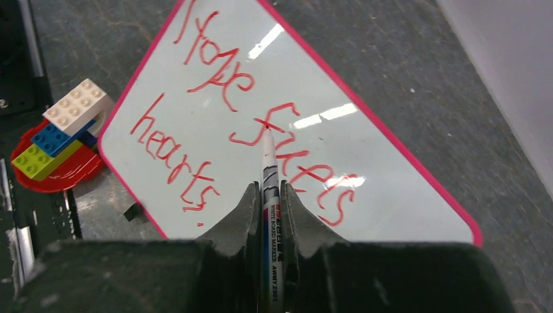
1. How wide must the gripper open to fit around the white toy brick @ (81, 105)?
3.8cm
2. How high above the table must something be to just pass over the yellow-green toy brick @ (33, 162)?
5.3cm
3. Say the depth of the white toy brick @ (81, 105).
32.7cm
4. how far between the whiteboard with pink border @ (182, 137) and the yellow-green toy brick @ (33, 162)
18.8cm
